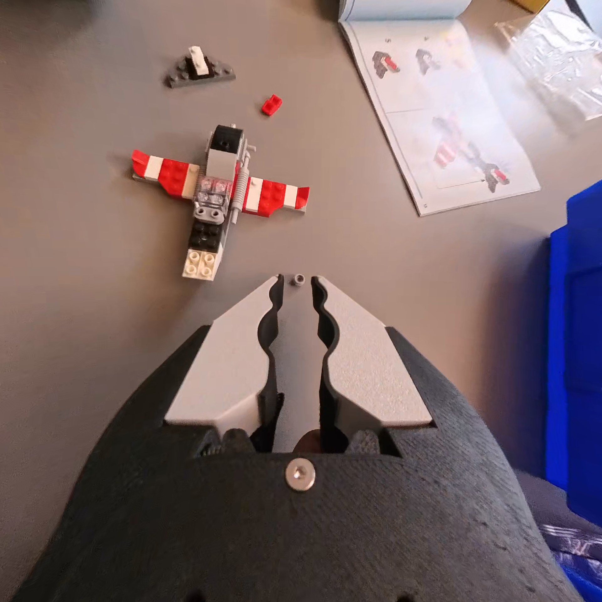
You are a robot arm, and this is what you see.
Tell me the distance from the viewpoint to the table at (81, 293).
Answer: Relative to the camera, the table at (81, 293) sits at a depth of 0.143 m.
Give me the depth of the red plate at (272, 105).
Answer: The red plate at (272, 105) is at a depth of 0.189 m.
Measure the straight-line distance from the table at (81, 293) to the plane model at (215, 189).
Answer: A string stretched from the table at (81, 293) to the plane model at (215, 189) would measure 0.096 m.
What's the range from the camera to the plane model at (215, 189)?
Answer: Looking through the camera, the plane model at (215, 189) is about 0.142 m away.
